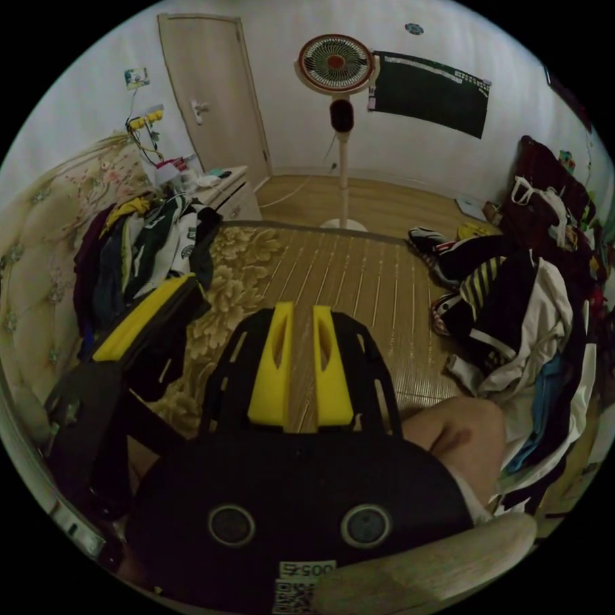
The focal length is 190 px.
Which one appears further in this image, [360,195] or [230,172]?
[360,195]

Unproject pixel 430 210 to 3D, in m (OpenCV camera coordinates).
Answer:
(1.474, -1.152, 1.816)

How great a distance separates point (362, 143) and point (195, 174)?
6.753 ft

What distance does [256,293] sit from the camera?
0.662 metres

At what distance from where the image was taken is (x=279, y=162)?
235.3cm

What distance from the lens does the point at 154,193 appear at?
2.167 ft

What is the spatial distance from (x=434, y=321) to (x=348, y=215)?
1.599 metres

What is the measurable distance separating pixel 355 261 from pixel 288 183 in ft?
7.653

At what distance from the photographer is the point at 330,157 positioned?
7.016 ft

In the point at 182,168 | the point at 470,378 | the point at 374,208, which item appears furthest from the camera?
the point at 374,208

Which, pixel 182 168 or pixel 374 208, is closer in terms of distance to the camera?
pixel 182 168

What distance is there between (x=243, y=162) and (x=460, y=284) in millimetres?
2539

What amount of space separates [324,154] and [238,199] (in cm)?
169.4

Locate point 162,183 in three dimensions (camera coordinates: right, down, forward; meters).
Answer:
(-0.970, -0.826, 0.876)

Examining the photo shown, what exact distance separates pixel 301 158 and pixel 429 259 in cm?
259.2

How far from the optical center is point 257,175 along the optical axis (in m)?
2.225

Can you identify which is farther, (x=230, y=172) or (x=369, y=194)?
(x=369, y=194)

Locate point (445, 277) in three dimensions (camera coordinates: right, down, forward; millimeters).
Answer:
(503, -110, 579)

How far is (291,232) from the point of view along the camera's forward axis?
2.676 feet

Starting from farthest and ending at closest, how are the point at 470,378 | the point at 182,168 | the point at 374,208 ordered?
the point at 374,208 > the point at 182,168 > the point at 470,378

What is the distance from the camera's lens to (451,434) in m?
0.236

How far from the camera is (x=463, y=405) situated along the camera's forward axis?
282 millimetres

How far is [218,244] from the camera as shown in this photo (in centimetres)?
83.9
